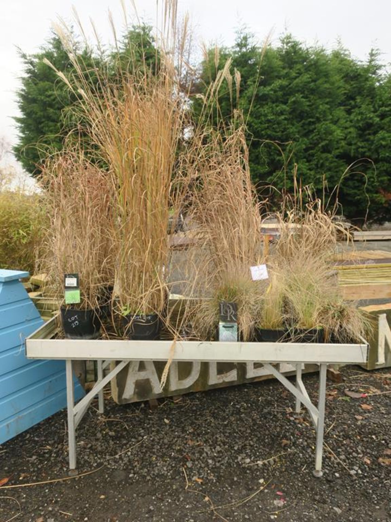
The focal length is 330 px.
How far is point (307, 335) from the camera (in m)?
1.489
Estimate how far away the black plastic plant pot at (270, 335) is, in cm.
150.3
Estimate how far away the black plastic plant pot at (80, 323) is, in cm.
151.9
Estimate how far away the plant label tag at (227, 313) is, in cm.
143.3
